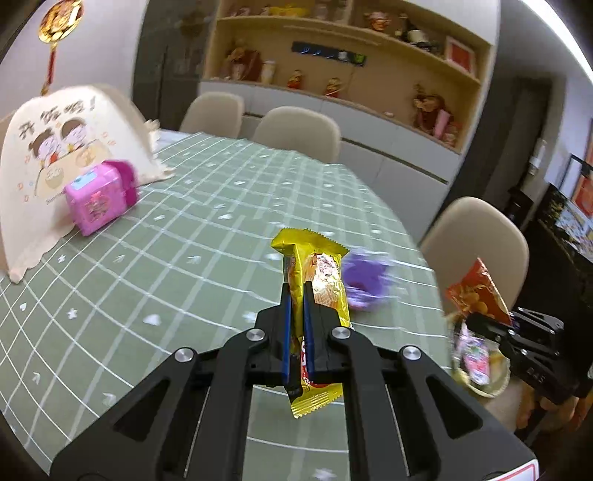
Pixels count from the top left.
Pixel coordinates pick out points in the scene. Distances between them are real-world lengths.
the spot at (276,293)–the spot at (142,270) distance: 17 cm
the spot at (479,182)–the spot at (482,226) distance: 244 cm
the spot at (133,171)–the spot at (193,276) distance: 20 cm
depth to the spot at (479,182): 208 cm
